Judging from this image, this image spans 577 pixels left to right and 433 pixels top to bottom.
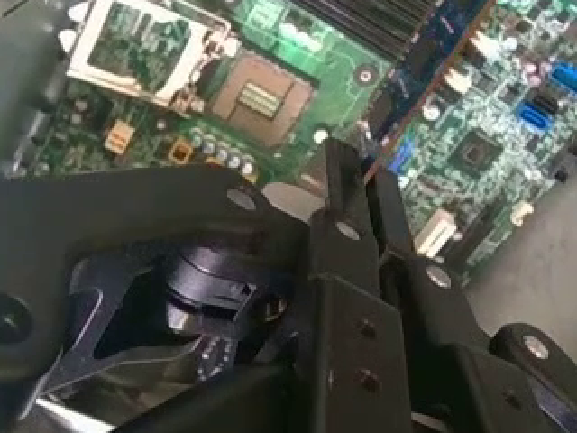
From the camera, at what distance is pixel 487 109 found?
0.355 m

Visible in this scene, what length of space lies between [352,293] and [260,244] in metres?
0.022

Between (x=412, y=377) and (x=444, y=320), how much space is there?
0.011 m

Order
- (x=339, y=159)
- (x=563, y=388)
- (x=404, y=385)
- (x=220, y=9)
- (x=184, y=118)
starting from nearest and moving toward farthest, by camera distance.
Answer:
(x=404, y=385), (x=563, y=388), (x=339, y=159), (x=220, y=9), (x=184, y=118)

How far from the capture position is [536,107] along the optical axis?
343 mm

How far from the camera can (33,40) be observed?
0.927 feet

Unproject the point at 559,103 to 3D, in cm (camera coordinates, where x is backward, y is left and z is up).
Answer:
(-34.9, -13.6, 5.6)

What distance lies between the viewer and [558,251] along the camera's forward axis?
351 millimetres

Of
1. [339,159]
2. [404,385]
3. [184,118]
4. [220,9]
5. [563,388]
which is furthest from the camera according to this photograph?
[184,118]

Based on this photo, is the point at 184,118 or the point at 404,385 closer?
the point at 404,385

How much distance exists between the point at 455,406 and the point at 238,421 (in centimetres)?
2.9

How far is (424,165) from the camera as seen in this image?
0.372 m

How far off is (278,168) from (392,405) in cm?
30.2

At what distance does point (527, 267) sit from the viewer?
14.52 inches

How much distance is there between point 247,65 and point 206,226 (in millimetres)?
248

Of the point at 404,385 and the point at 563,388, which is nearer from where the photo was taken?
the point at 404,385

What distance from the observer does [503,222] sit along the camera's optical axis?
0.387 m

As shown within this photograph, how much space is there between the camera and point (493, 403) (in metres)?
0.086

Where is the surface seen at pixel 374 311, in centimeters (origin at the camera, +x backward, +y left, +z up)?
(-9.6, -1.2, -1.3)

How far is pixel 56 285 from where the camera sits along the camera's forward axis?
0.079m

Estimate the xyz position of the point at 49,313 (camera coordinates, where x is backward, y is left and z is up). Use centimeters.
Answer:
(-7.5, 2.5, -1.0)

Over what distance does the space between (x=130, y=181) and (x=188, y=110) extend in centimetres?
26.1

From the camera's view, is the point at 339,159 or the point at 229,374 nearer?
the point at 229,374
